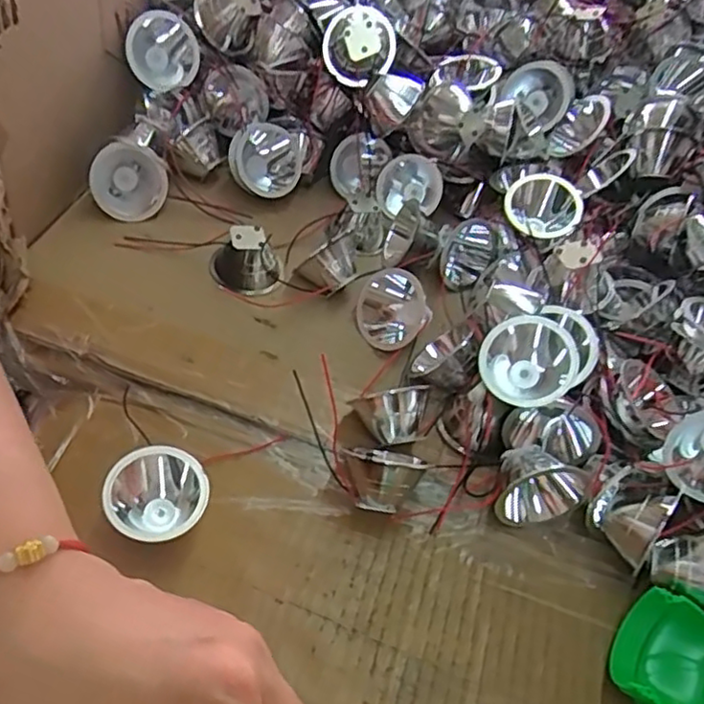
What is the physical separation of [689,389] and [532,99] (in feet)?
0.748

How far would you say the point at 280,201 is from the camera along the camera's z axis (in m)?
0.429

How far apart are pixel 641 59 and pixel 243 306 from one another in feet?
1.031

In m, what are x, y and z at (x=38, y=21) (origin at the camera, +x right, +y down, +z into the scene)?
(-0.146, -0.152, 0.306)

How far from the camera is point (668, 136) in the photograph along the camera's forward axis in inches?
15.38

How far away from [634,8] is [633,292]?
0.732 ft

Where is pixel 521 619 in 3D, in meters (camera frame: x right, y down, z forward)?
(0.074, 0.118, 0.286)

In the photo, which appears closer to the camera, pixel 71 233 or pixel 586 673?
pixel 586 673

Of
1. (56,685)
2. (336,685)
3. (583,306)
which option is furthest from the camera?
(583,306)

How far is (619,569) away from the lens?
303 mm

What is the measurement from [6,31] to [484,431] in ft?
0.928

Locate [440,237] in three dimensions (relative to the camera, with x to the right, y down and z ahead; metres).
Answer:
(0.052, -0.068, 0.411)

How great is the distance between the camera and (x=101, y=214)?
381 millimetres

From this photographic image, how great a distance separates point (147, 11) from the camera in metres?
0.387

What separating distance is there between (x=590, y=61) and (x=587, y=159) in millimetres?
71

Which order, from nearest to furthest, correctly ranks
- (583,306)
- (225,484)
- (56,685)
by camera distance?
(56,685) → (225,484) → (583,306)

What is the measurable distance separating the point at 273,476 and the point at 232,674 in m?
0.139

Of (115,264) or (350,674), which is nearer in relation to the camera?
(350,674)

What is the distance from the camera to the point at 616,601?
0.294 metres

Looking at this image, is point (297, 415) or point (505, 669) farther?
point (297, 415)

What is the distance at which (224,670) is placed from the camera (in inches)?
7.07

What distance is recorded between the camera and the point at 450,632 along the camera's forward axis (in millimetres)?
277

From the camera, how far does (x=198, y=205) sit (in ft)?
1.314
